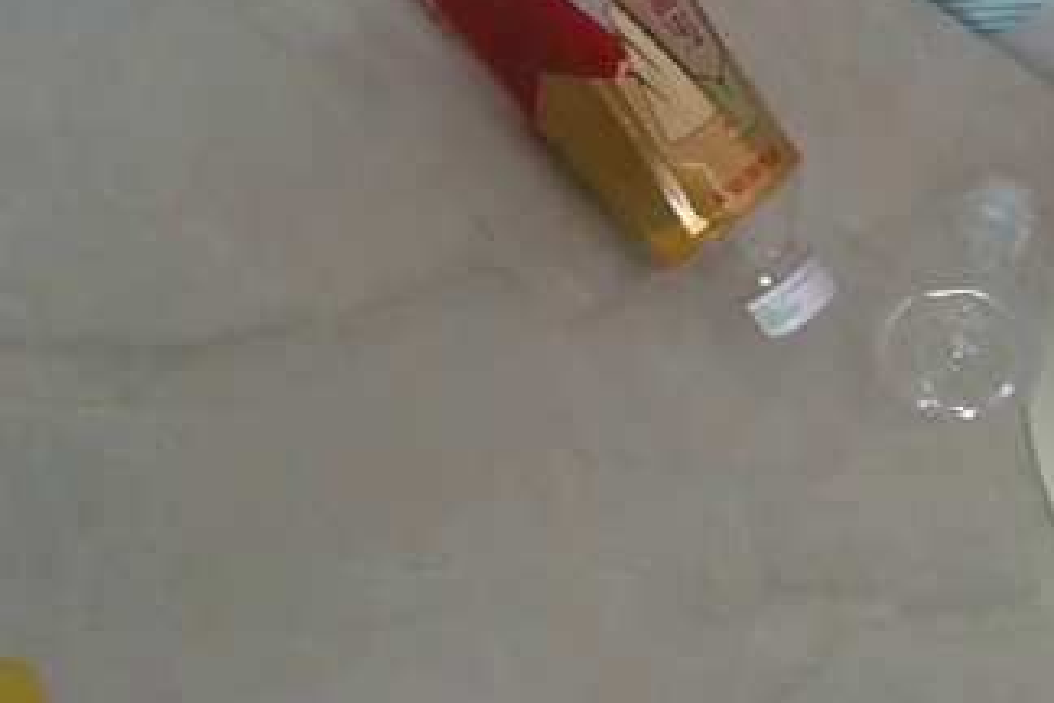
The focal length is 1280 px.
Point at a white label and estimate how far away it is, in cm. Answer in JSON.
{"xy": [801, 297], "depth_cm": 44.2}
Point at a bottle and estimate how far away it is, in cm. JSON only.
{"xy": [958, 353], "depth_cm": 47.2}
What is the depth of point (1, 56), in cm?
33.7
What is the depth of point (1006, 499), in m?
0.544
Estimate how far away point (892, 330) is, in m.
0.480
